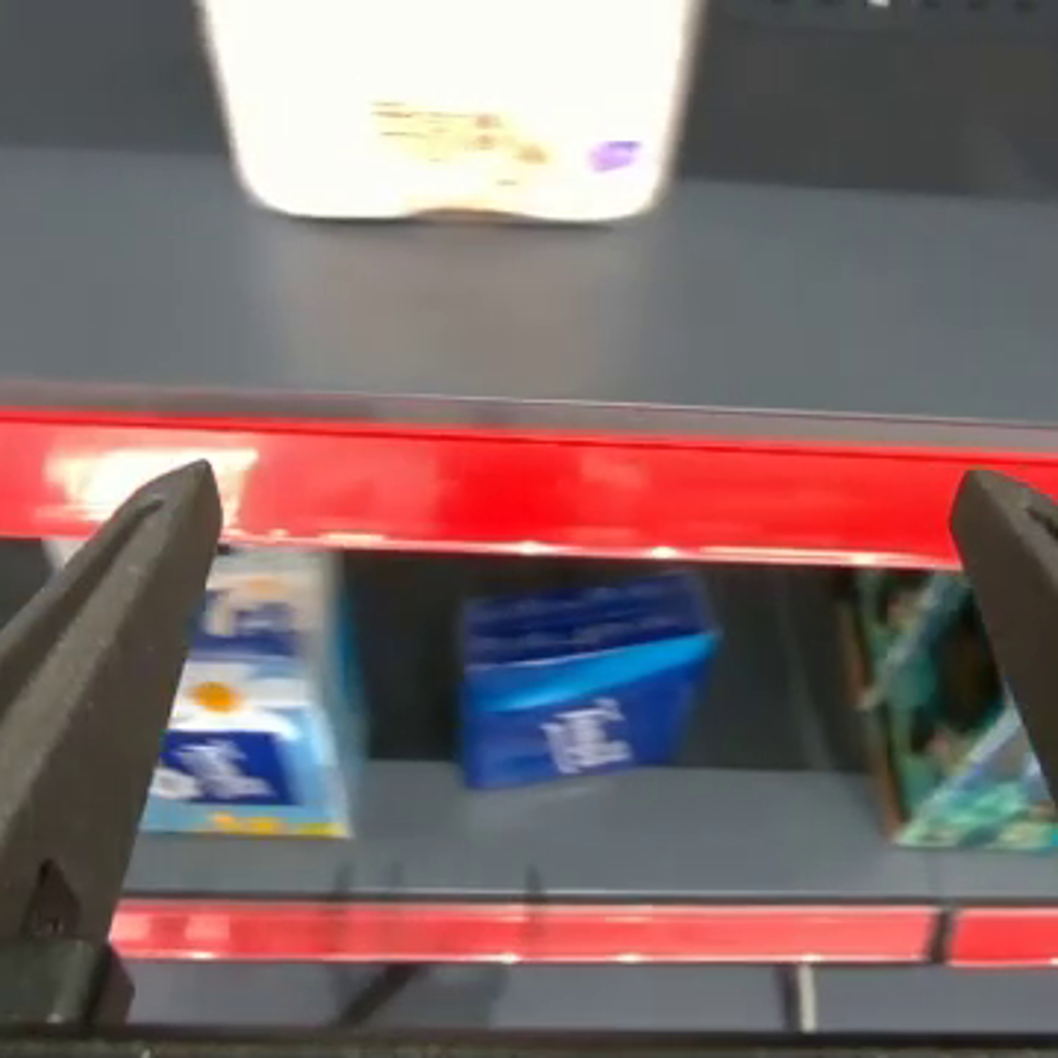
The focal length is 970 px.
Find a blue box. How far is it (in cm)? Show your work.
Location: (586, 659)
Opposite edges: (464, 697), (705, 662)
Size in pixels = √((705 - 464)² + (697 - 662)²) = 244 px
Actual size ≈ 14.2 cm
Depth = focal length · actual size / size in pixels = 970 · 14.2 / 244 = 56.5 cm
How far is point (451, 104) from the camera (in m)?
0.30
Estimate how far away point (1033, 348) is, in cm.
30.7
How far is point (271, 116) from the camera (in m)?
0.31
